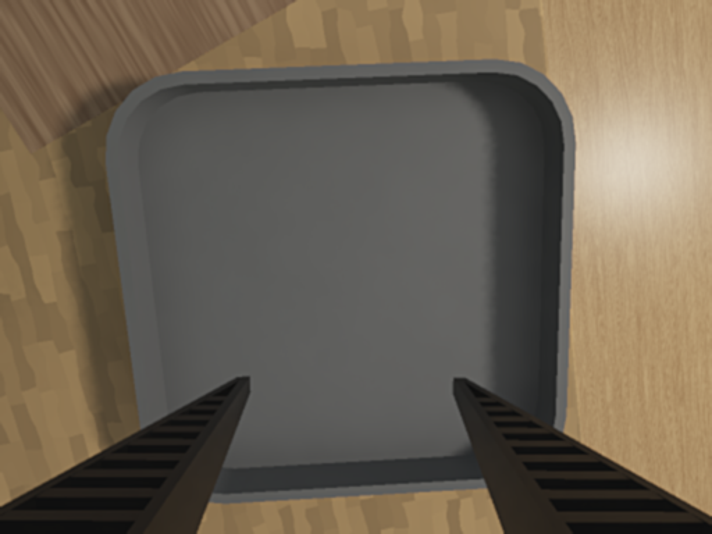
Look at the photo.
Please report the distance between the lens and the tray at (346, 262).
About 31cm.
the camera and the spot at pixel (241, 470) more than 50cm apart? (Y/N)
N.
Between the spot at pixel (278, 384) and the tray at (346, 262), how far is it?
It comes to 9cm.
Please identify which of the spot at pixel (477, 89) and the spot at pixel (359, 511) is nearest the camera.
Should be the spot at pixel (477, 89).
